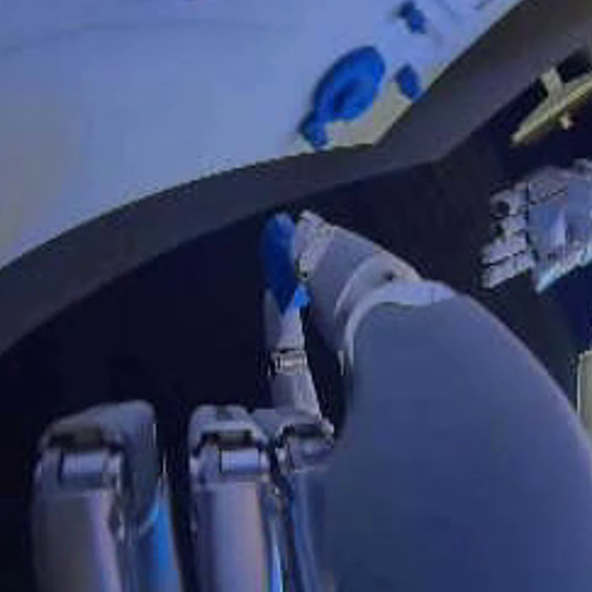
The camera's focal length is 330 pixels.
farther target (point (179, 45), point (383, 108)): point (383, 108)
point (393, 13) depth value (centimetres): 19
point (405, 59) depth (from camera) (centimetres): 26
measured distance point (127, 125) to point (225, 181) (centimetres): 12
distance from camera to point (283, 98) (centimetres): 22
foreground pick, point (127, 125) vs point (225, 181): point (127, 125)
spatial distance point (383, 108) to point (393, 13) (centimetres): 14
